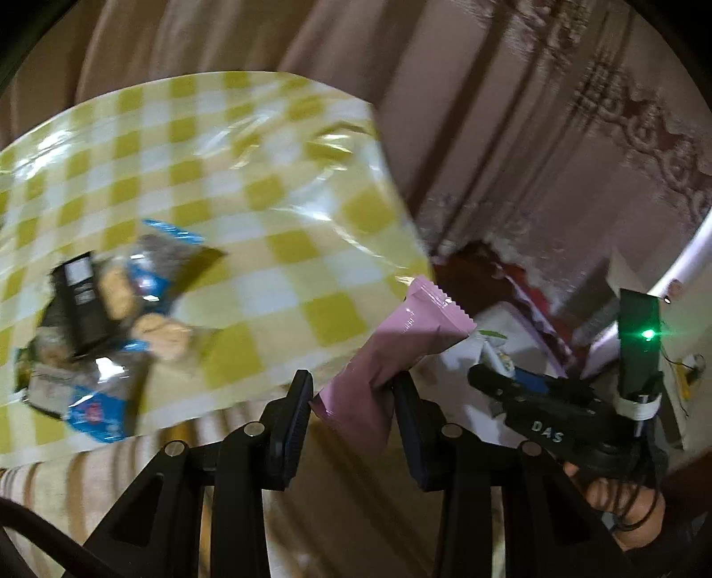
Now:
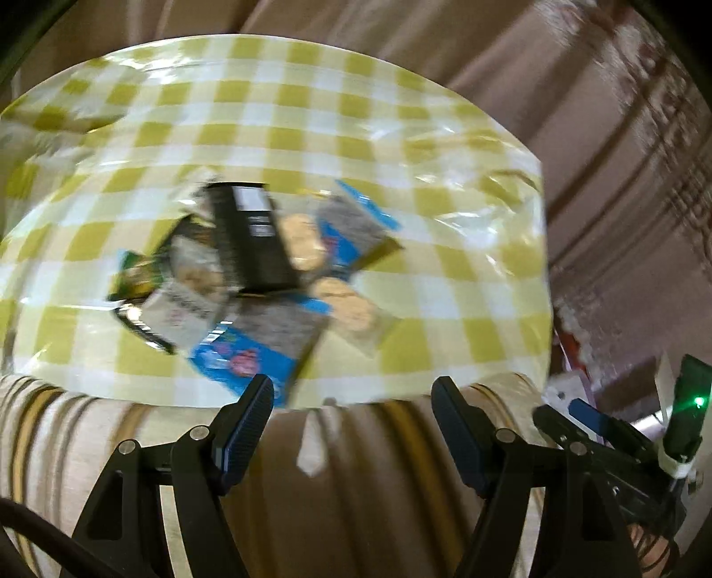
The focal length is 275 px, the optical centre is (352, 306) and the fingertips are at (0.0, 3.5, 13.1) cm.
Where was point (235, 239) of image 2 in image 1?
[68, 313]
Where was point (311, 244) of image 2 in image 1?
[121, 293]
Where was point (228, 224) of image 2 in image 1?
[63, 301]
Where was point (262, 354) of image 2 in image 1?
[103, 402]
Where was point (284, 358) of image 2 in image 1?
[118, 401]
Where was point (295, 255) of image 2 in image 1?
[112, 308]
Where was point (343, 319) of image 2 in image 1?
[160, 350]
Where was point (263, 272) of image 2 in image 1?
[86, 334]
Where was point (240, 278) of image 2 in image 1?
[73, 346]
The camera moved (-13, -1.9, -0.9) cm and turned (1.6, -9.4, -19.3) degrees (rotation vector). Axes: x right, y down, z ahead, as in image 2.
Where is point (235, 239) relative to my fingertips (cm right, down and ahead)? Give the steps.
Match in image 1: (68, 313)
Lens distortion: too large to triangulate
Depth ≈ 19.3 cm
Right of the camera ≈ -9.0 cm
Down from the camera ≈ -5.1 cm
From the fingertips = (right, down, depth) - fingertips = (-9.0, -5.1, 19.3) - (0.0, 3.5, 13.1) = (-9.0, -8.6, 6.2) cm
Between the fingers? no
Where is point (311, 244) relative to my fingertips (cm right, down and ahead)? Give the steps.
Match in image 1: (121, 293)
Lens distortion: too large to triangulate
Depth ≈ 22.6 cm
Right of the camera = (x - centre x) × depth / focal length = (311 - 352) × 22.6 / 275 = -3.4 cm
Down from the camera = (y - centre y) × depth / focal length = (244 - 306) × 22.6 / 275 = -5.1 cm
From the fingertips = (right, down, depth) - fingertips = (-3.4, -5.1, 22.6) - (0.0, 3.5, 13.1) = (-3.4, -8.6, 9.5) cm
Between the fingers? no
